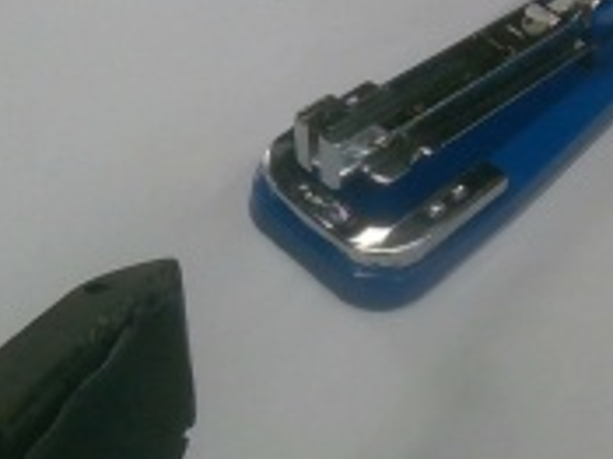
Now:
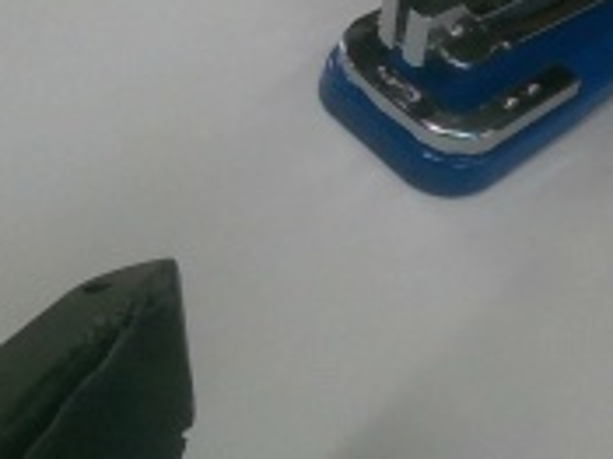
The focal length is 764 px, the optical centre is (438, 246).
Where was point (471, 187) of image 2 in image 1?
[403, 299]
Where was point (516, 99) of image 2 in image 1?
[443, 205]
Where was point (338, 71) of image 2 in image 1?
[264, 189]
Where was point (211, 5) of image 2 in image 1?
[140, 124]
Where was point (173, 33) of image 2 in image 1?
[102, 158]
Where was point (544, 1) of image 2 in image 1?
[465, 100]
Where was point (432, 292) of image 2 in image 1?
[369, 417]
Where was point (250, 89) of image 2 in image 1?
[180, 212]
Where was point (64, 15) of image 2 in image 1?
out of view
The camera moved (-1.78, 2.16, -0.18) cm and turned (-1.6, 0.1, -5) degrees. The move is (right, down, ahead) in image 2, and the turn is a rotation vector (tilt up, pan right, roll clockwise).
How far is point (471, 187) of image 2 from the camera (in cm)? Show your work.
In image 1: (403, 299)
Lens distortion: small
With the camera's turn undone = (403, 299) rotated by (1.6, -0.1, 5) degrees = (398, 274)
Shift in y = 274 - 187 = 87 px
Pixels from centre = 274 - 246 = 28 px
Depth = (focal length · move down - pixels from centre · move ahead) / shift = (764 · 2.16 - 28 · (-0.18)) / 87 = (1650.24 - (-5.04)) / 87 = 1655.28 / 87 = 19.0 cm
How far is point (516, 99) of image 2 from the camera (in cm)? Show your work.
In image 1: (443, 205)
Lens distortion: small
With the camera's turn undone = (443, 205) rotated by (1.6, -0.1, 5) degrees = (446, 184)
Shift in y = 184 - 99 = 85 px
Pixels from centre = 184 - 246 = -62 px
Depth = (focal length · move down - pixels from centre · move ahead) / shift = (764 · 2.16 - (-62) · (-0.18)) / 85 = (1650.24 - 11.16) / 85 = 1639.08 / 85 = 19.3 cm
